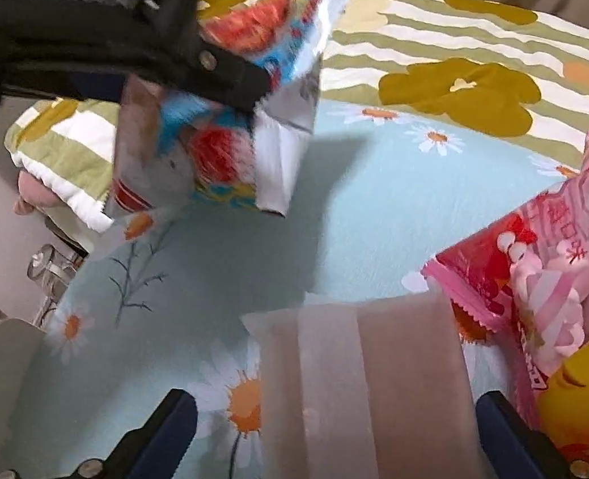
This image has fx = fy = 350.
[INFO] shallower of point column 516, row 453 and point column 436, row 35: Point column 516, row 453
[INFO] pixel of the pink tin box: Not in view
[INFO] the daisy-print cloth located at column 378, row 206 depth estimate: 16.7 centimetres
